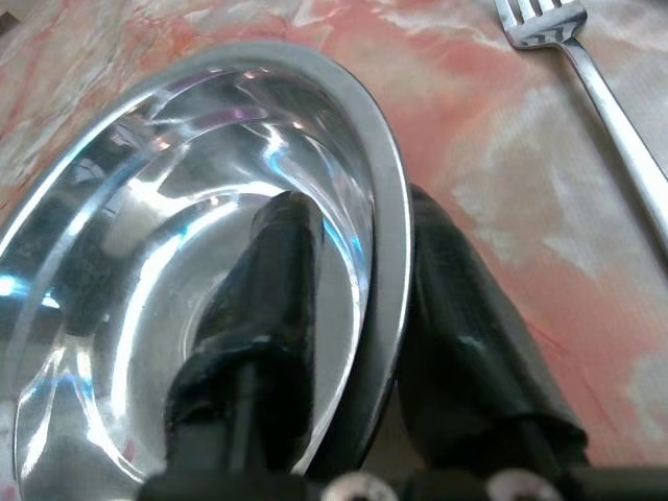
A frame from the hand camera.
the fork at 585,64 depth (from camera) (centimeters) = 12.3
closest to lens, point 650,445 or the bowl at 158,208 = point 650,445
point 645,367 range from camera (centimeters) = 8.8
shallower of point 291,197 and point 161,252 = point 291,197
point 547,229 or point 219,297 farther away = point 547,229
